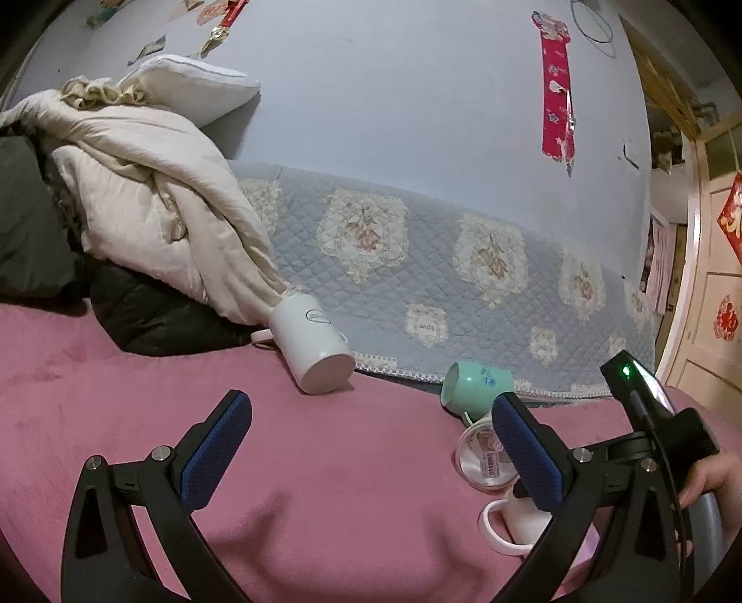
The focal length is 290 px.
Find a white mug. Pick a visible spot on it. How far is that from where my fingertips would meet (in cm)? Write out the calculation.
Where the fingertips would meet: at (368, 384), depth ≈ 13.1 cm
White mug: at (320, 361), depth ≈ 30.3 cm
Ahead = object depth - fingertip depth = 30.3 - 13.1 = 17.2 cm
Right of the fingertips ≈ -5.2 cm
Down from the fingertips ≈ 2.0 cm
Straight-line distance = √(ahead² + right² + down²) = √(17.2² + (-5.2)² + 2.0²) = 18.1 cm
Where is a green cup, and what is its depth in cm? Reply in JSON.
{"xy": [472, 386], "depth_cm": 36.8}
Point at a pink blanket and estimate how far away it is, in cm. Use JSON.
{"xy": [341, 497], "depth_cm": 18.3}
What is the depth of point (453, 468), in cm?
25.3
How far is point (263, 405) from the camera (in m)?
0.27
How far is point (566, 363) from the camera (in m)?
0.55
